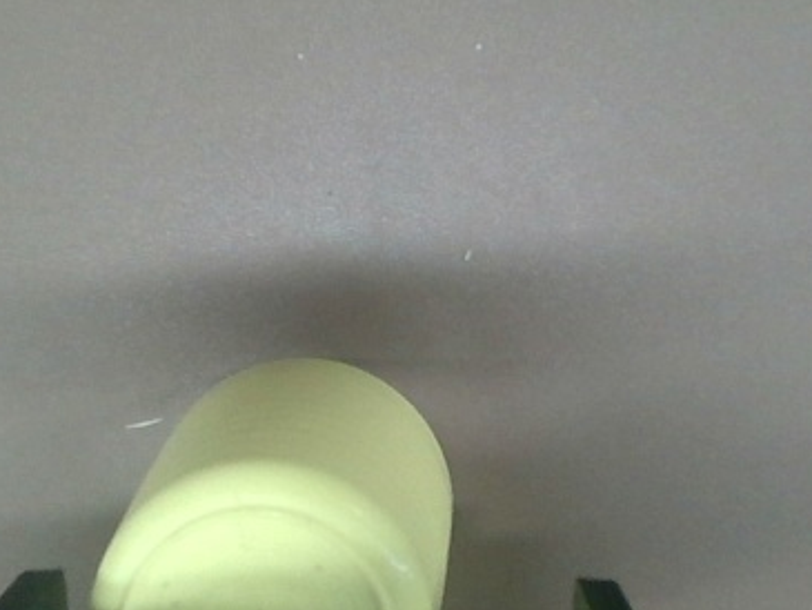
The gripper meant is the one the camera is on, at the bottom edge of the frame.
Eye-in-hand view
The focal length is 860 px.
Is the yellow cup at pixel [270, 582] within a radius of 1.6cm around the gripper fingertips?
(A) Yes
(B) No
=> B
